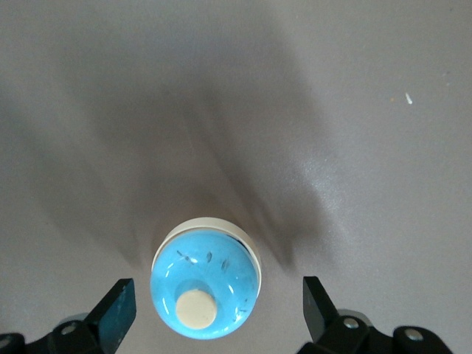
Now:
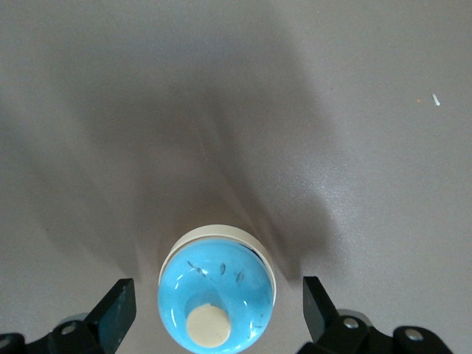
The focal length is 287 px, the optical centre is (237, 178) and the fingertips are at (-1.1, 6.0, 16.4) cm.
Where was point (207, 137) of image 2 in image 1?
[202, 135]
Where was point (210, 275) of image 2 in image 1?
[198, 263]
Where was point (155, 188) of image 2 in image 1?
[151, 182]
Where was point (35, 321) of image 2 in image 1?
[37, 309]
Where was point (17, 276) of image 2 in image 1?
[19, 267]
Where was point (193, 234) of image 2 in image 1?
[184, 225]
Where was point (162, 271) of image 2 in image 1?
[155, 259]
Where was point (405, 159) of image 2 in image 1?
[381, 154]
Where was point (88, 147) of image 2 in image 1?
[90, 141]
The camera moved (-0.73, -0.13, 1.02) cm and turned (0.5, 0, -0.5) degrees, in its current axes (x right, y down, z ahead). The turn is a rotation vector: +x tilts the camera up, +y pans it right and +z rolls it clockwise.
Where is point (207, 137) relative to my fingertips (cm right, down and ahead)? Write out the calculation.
In image 1: (202, 135)
Lens distortion: small
Without the rotation = (202, 135) rotated by (-0.5, 0, 0.5) degrees = (202, 137)
Parallax in x = 202 - 207 = -5 px, too small to triangulate
Depth by eye ≈ 14.8 cm
Right of the camera = (x - centre x) * depth / focal length = (207 - 237) * 14.8 / 287 = -1.5 cm
Down from the camera = (y - centre y) * depth / focal length = (137 - 178) * 14.8 / 287 = -2.1 cm
From the fingertips = (right, down, depth) - fingertips = (-1.5, -2.1, 14.8) - (-1.1, 6.0, 16.4) = (-0.4, -8.1, -1.6) cm
Between the fingers? no
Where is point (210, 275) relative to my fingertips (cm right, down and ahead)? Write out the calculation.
In image 1: (198, 263)
Lens distortion: small
Without the rotation = (198, 263) rotated by (-0.5, 0, 0.5) degrees = (197, 265)
Parallax in x = 197 - 210 = -13 px
Pixels from centre = 197 - 237 = -40 px
Depth = (focal length * move right - pixels from centre * move ahead) / parallax = (287 * (-0.73) - (-40) * 1.02) / (-13) = (-209.51 - (-40.8)) / (-13) = -168.71 / (-13) = 13.0 cm
Right of the camera = (x - centre x) * depth / focal length = (210 - 237) * 13.0 / 287 = -1.2 cm
Down from the camera = (y - centre y) * depth / focal length = (275 - 178) * 13.0 / 287 = 4.4 cm
From the fingertips = (right, down, depth) - fingertips = (-1.2, 4.4, 13.0) - (-1.1, 6.0, 16.4) = (-0.1, -1.6, -3.4) cm
Between the fingers? no
